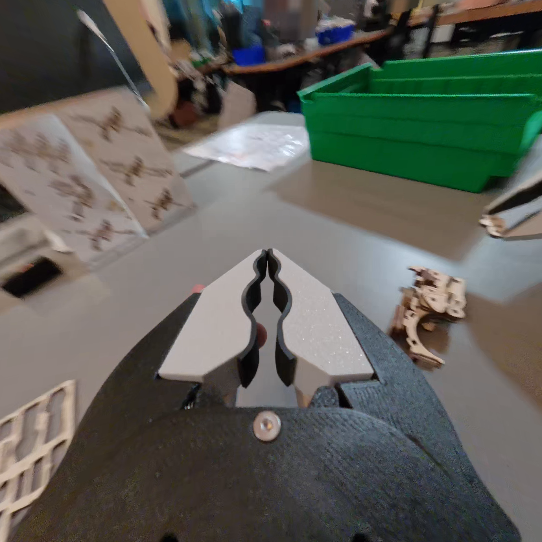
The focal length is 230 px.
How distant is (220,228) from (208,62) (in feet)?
15.922

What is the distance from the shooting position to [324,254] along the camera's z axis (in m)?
0.256

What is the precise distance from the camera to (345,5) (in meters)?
2.569

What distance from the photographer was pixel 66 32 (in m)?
0.268

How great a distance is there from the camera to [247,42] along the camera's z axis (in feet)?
7.179

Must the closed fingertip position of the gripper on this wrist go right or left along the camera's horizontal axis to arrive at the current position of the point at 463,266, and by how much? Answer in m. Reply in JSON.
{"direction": "right", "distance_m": 0.180}

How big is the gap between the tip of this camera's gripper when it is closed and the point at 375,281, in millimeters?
123

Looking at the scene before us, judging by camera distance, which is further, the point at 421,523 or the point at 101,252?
the point at 101,252

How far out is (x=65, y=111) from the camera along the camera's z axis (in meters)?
0.265

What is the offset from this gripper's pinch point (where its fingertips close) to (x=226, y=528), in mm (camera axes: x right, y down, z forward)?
(-7, 57, -115)

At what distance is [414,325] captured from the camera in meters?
0.165

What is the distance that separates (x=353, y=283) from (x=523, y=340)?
122mm

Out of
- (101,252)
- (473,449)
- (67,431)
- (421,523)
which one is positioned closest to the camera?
(421,523)

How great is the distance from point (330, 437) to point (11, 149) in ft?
1.284

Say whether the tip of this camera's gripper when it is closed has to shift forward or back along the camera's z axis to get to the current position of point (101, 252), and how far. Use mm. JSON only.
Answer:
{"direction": "forward", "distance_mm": 155}

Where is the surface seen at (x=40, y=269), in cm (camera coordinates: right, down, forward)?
(-29.8, -0.2, 29.4)

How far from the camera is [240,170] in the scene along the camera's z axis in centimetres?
45.4

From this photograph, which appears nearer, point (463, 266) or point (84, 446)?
point (84, 446)

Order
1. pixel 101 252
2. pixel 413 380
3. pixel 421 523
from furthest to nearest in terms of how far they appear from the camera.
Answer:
pixel 101 252
pixel 413 380
pixel 421 523

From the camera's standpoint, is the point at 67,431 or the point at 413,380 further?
the point at 67,431

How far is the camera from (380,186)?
33.1 centimetres

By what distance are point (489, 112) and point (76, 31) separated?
47.1 centimetres

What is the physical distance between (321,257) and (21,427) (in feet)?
0.972

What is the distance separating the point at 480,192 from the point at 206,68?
14.897 ft

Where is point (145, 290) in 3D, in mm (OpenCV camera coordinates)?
(-146, 22, 264)

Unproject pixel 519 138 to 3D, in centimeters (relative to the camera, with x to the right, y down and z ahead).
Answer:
(24.6, -13.1, 22.5)

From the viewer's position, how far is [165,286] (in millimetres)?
262
